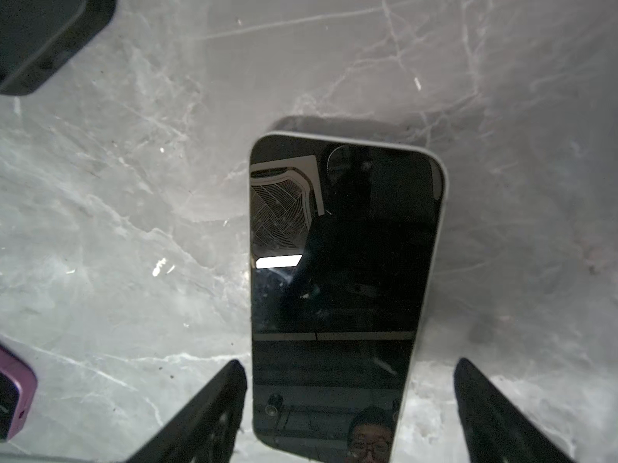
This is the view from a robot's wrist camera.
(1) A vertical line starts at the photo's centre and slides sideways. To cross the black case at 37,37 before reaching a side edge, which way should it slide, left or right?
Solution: left
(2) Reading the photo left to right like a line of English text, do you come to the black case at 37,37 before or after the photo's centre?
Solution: before
